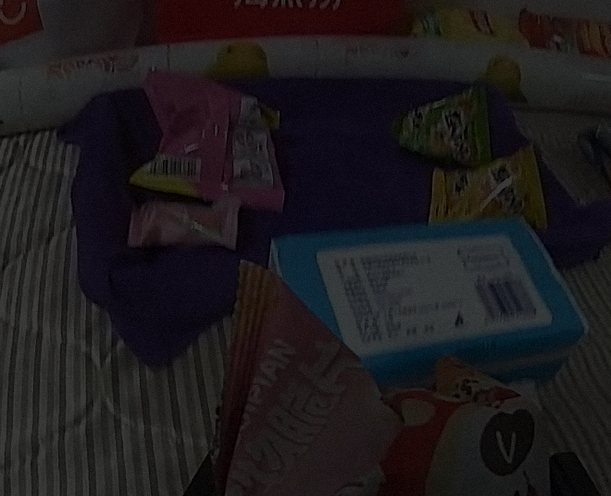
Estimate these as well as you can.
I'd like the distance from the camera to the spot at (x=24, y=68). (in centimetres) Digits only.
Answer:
41.0
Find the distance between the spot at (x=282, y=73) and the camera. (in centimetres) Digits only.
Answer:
45.9
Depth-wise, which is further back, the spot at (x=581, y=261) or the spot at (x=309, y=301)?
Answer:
spot at (x=581, y=261)
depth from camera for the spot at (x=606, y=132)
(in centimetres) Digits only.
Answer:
48.2
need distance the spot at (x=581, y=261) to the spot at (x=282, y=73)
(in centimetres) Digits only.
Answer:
28.1
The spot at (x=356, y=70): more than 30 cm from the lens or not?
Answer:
yes
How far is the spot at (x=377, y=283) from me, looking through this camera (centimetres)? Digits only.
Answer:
27.8
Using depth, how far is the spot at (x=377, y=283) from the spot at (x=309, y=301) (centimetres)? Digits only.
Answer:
3.6
